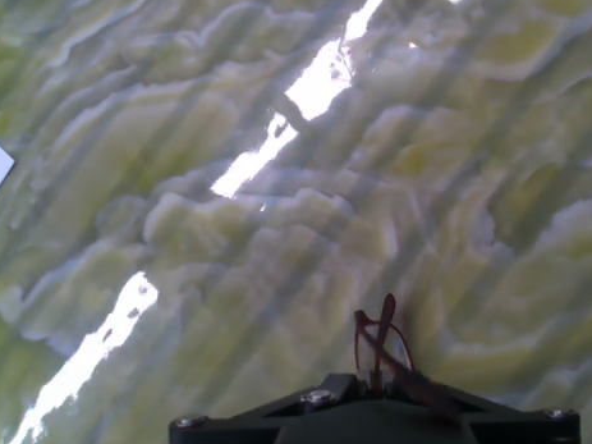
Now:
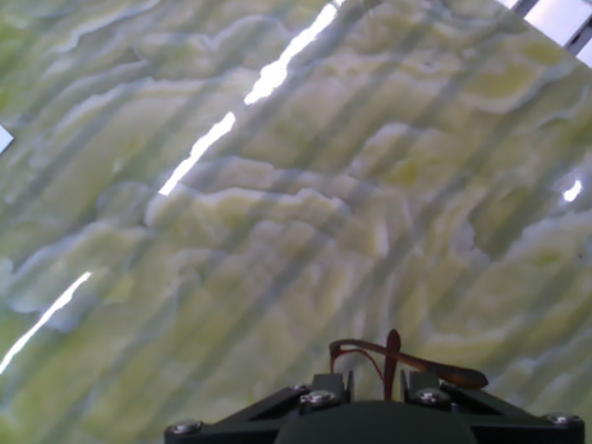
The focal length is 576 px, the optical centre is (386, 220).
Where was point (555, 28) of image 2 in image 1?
out of view
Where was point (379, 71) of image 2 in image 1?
[376, 47]
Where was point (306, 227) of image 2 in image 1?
[306, 231]
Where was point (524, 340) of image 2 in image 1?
[561, 347]
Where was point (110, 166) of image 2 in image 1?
[107, 182]
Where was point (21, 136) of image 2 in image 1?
[21, 158]
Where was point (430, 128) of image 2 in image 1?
[437, 107]
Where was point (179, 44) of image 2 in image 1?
[167, 44]
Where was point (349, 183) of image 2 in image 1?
[351, 178]
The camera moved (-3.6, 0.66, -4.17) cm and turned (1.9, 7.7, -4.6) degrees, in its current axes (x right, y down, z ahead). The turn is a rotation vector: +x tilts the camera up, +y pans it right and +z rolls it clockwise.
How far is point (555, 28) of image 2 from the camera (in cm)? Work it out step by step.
In image 1: out of view, so can't triangulate
Depth by eye ~ 35.0 cm
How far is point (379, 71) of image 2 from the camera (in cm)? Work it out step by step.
In image 1: (376, 47)
Lens distortion: small
Without the rotation = (376, 47) rotated by (-1.9, -7.7, 4.6) degrees = (312, 63)
Disparity in x = 312 - 379 = -67 px
Pixels from centre = 312 - 386 = -74 px
Depth = (focal length * move right - pixels from centre * move ahead) / disparity = (576 * (-3.6) - (-74) * (-4.17)) / (-67) = (-2073.6 - 308.58) / (-67) = -2382.18 / (-67) = 35.6 cm
